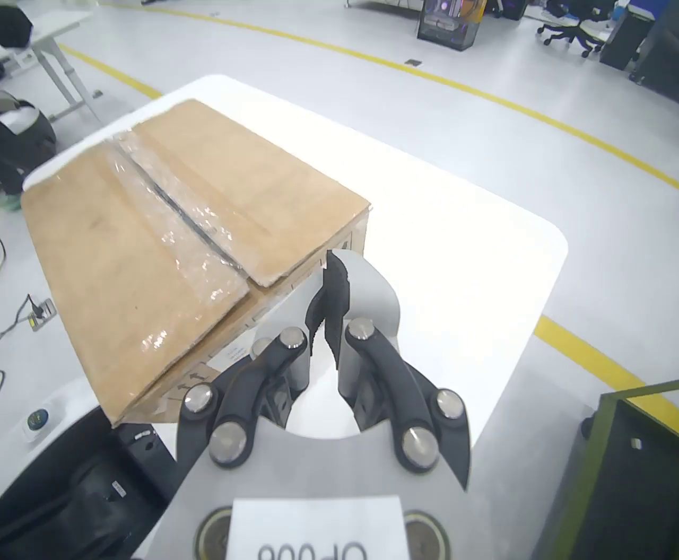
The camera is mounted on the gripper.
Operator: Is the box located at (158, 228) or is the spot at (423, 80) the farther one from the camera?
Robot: the spot at (423, 80)
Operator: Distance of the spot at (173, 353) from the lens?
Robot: 0.166 meters
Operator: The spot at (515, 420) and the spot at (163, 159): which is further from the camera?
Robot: the spot at (515, 420)
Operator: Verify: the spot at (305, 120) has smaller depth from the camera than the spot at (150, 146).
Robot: no
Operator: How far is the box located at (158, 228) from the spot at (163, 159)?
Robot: 0.104 meters
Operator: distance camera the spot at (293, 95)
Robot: 1.782 meters
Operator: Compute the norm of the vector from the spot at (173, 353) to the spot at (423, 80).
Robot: 2.349 meters
